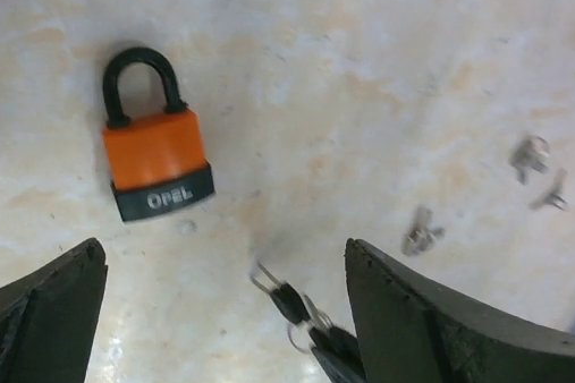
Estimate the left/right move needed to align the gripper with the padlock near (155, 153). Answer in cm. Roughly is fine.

3 left

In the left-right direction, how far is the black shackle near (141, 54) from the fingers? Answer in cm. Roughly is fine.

4 left

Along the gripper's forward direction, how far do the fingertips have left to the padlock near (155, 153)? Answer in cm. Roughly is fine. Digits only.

5

